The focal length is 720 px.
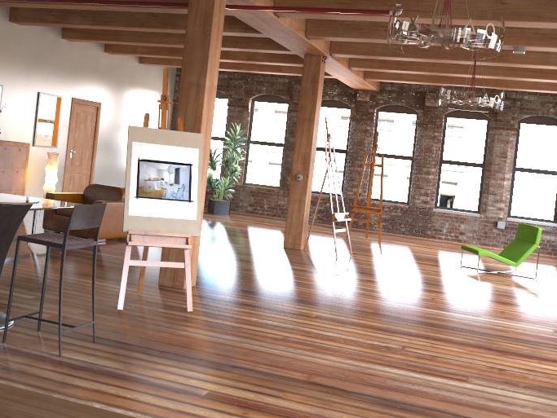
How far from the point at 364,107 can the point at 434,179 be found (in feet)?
7.08

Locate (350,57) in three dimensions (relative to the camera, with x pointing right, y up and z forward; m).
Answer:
(1.14, 2.41, 11.41)

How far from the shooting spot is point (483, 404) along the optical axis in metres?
4.76

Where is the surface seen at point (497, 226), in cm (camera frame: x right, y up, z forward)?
(452, -34, 1525)

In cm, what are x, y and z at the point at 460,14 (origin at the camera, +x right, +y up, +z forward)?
(120, 129, 474)

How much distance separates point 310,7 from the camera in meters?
7.62

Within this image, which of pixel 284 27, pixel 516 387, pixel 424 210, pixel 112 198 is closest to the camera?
pixel 516 387

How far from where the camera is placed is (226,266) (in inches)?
358

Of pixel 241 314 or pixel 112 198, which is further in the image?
pixel 112 198

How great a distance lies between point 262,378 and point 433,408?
3.52 feet

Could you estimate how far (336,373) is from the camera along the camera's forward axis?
5042mm

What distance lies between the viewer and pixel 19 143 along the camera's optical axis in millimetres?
11331

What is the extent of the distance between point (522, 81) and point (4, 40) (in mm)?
9023

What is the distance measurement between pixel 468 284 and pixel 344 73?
5028mm

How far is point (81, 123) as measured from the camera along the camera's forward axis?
1368 cm

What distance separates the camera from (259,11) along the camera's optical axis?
26.9 ft

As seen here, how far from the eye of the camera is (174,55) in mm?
13591

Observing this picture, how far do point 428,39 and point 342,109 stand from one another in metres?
11.6

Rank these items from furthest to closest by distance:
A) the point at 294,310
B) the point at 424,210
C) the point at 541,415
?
the point at 424,210, the point at 294,310, the point at 541,415

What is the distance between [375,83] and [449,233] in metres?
3.54

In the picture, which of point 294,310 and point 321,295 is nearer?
point 294,310

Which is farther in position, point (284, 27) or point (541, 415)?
point (284, 27)

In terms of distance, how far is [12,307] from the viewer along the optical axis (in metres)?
5.76
